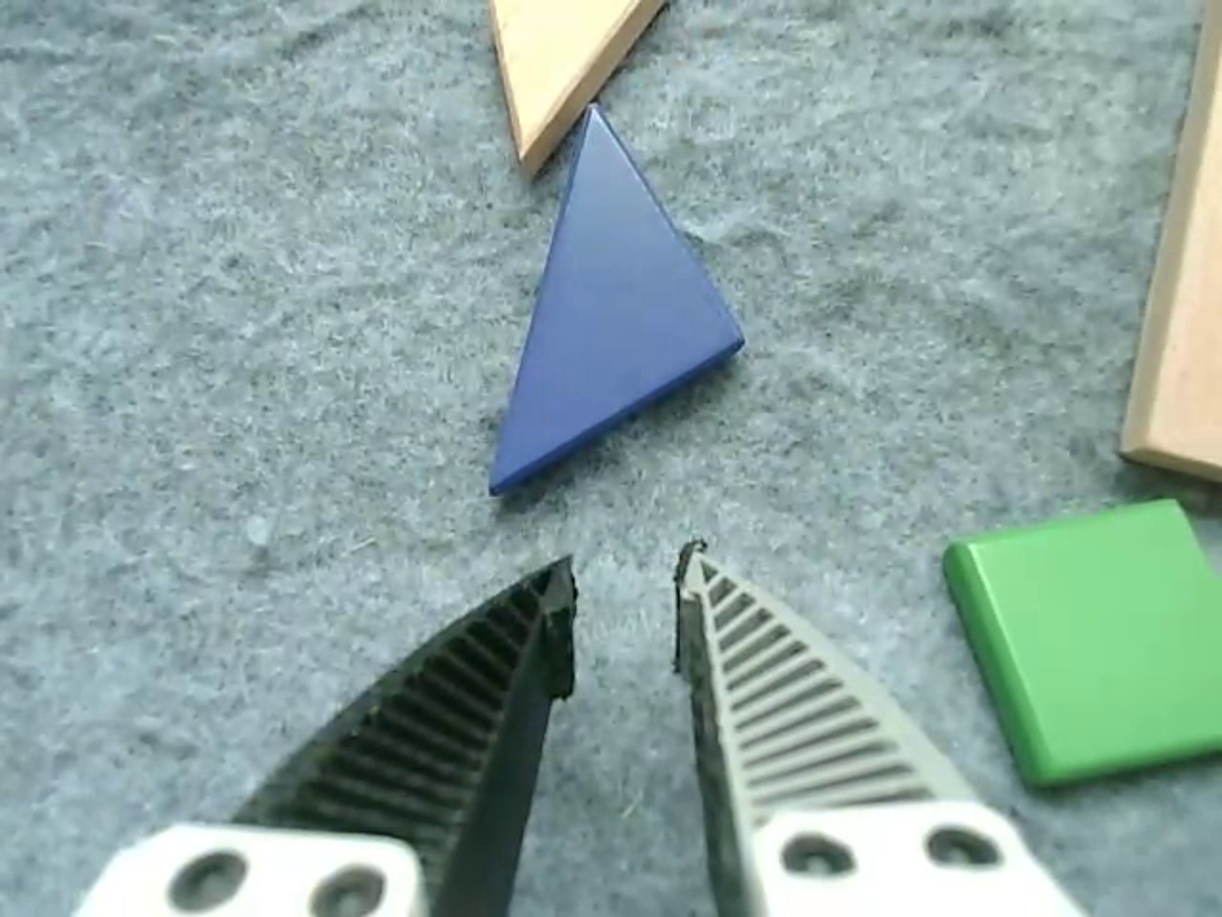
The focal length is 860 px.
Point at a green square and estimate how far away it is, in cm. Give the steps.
Location: (1098, 633)
Opposite edges: (1070, 516), (1121, 771)
Size in pixels = √((1121 - 1070)² + (771 - 516)²) = 260 px
Real size ≈ 3.6 cm
Distance from the camera = focal length × real size / size in pixels = 860 × 3.6 / 260 = 11.9 cm
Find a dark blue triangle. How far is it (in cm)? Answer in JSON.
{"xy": [611, 316], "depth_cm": 13.7}
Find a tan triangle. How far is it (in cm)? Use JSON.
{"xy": [564, 58], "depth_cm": 14.4}
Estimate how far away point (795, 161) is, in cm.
14.7
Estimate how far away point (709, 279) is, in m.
0.137
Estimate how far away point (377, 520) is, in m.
0.144
